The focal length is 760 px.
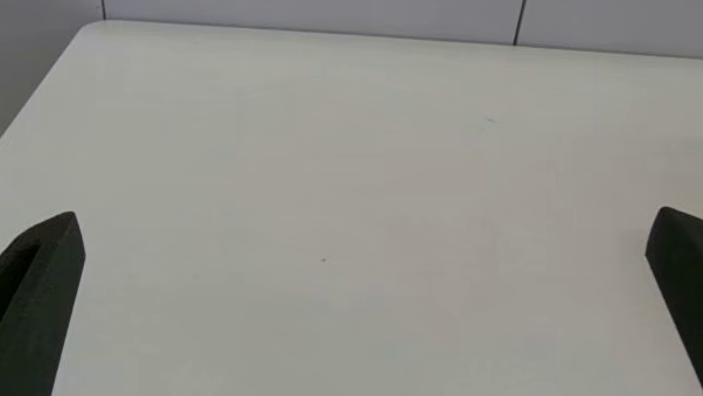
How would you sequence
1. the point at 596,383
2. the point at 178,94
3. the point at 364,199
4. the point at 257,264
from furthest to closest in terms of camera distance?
1. the point at 178,94
2. the point at 364,199
3. the point at 257,264
4. the point at 596,383

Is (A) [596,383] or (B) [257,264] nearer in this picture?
(A) [596,383]

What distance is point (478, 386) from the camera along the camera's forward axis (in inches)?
15.06

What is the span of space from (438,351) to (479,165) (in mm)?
193

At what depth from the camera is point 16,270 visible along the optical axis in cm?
10.0

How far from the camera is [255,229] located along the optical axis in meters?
0.47

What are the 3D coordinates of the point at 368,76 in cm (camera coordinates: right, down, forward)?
(1.3, -10.1, 65.2)

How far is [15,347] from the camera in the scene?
3.42 inches

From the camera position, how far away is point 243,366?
0.38 m

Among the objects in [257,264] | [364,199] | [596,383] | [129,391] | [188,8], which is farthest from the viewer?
[188,8]

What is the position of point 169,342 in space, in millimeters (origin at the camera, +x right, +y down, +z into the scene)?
(-94, 75, 381)

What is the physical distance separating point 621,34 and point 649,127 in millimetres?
144

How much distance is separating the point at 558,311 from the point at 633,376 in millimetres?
55

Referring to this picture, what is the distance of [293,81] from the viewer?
630 mm

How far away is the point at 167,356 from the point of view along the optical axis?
1.224 ft

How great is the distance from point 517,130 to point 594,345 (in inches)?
8.99

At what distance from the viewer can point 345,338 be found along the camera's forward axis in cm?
39.9

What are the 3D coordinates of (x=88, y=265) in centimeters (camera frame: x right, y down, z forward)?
(-15.1, 3.9, 42.2)

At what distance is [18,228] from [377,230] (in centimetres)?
21.8

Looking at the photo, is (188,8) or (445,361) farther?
(188,8)

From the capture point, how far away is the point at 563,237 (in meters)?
0.49

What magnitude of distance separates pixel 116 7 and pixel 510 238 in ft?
1.41

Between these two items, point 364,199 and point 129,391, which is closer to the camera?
point 129,391
